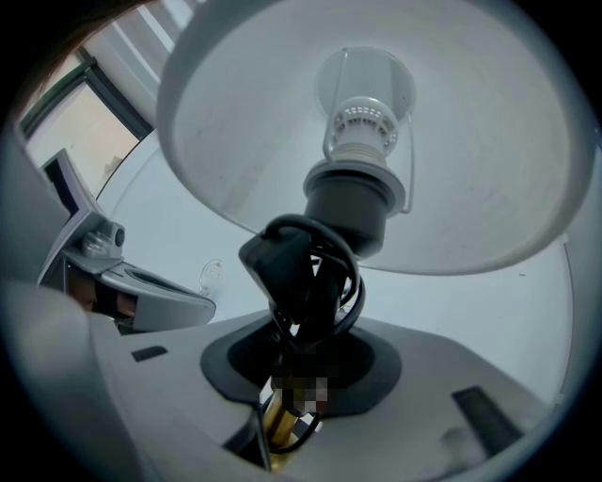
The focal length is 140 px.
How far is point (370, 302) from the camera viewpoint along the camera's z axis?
0.684 meters

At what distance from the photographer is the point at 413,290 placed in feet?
2.051

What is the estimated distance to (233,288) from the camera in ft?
3.431

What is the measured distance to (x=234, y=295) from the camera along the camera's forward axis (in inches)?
39.92

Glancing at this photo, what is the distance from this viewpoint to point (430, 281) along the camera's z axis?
0.606 meters

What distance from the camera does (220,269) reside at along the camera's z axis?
1.081 m

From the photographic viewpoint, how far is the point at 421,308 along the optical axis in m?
0.569

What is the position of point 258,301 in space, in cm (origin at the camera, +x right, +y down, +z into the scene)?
(-30.9, 43.8, 93.0)

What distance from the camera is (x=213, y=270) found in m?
1.036

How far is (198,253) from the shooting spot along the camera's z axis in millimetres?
960
